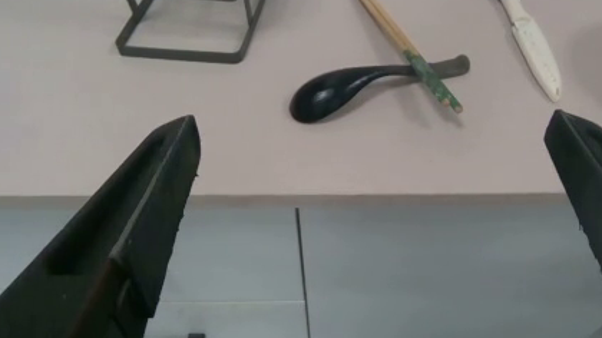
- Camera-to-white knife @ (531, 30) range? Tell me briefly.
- Roughly 42.8 cm from the viewpoint.
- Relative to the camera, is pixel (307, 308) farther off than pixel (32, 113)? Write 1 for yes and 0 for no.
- 1
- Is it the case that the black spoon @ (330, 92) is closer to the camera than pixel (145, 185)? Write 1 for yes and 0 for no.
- 0
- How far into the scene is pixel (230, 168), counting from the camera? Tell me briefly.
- Looks like 35.6 cm.
